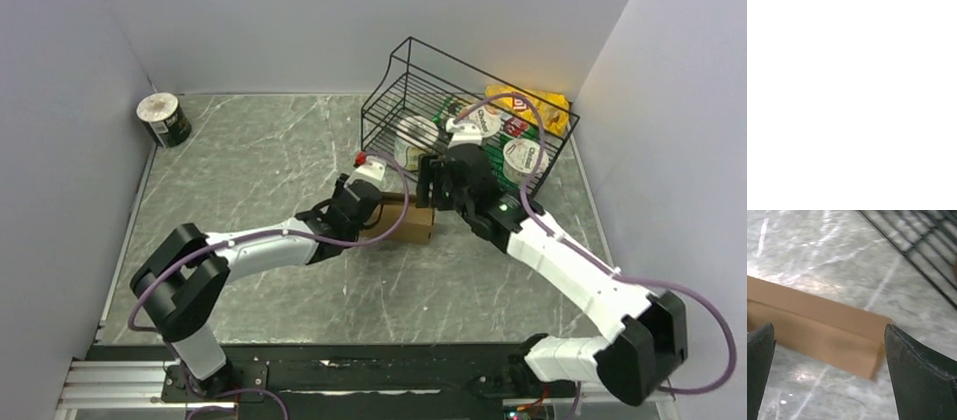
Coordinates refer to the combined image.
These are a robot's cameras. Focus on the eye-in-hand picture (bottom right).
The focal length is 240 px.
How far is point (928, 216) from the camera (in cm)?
18.8
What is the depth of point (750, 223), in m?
0.363
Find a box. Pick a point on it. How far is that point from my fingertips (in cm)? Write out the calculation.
Where the fingertips would meet: at (828, 330), depth ≈ 14.9 cm
Box: at (803, 316), depth ≈ 23.4 cm
Ahead = object depth - fingertip depth = 23.4 - 14.9 = 8.5 cm
Right of the fingertips ≈ -2.8 cm
Down from the fingertips ≈ -0.3 cm
Straight-line distance = √(ahead² + right² + down²) = √(8.5² + (-2.8)² + (-0.3)²) = 9.0 cm
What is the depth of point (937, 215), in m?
0.319
